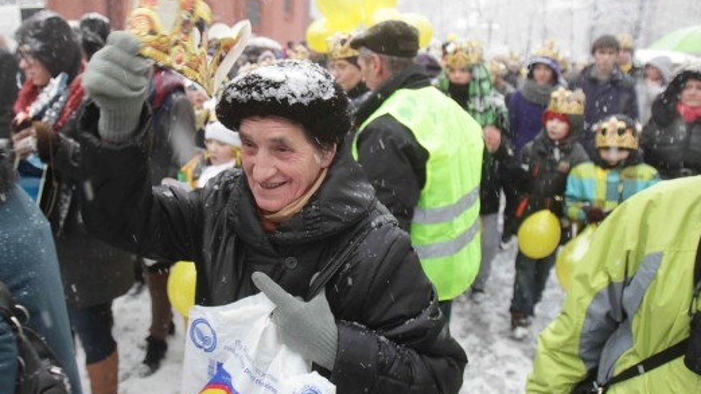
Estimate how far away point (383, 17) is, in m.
4.568
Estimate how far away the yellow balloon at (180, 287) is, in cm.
352.7
